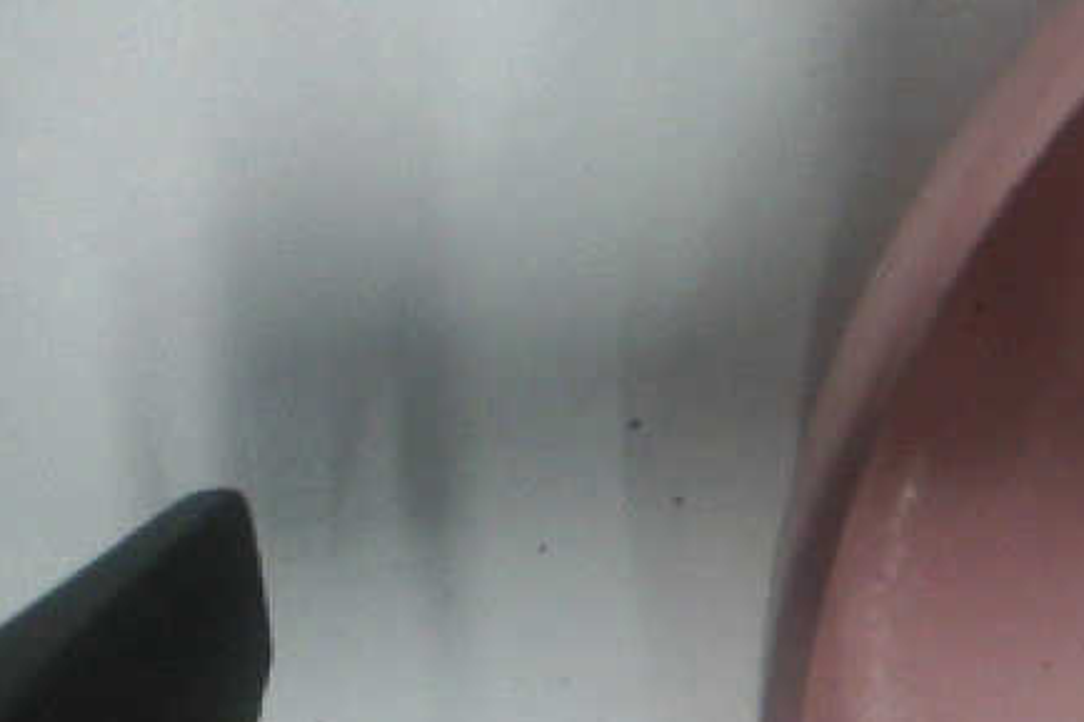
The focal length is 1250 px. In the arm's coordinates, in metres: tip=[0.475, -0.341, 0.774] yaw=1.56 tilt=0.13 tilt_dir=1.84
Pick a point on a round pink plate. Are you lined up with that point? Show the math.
Round pink plate: pixel (1072, 430)
Going straight down, the gripper lands at: (678, 465)
Offset right in the image: about 0.040 m
Offset up in the image: about 0.007 m
Image right, in the arm's axes = (cos(yaw), sin(yaw)) = (cos(1.56), sin(1.56)) = (0.011, 1.000)
Image up, in the arm's axes = (-sin(yaw), cos(yaw)) = (-1.000, 0.011)
Move = offset right * image right + offset up * image up = 0.040 * (0.011, 1.000) + 0.007 * (-1.000, 0.011) = (-0.007, 0.040) m
Target = tip + move = (0.475, -0.341) + (-0.007, 0.040) = (0.468, -0.301) m
Distance to move = sqrt((-0.007)^2 + 0.040^2) = 0.041 m
Lined up (within 0.02 m)? 0.041 >= 0.02, so no
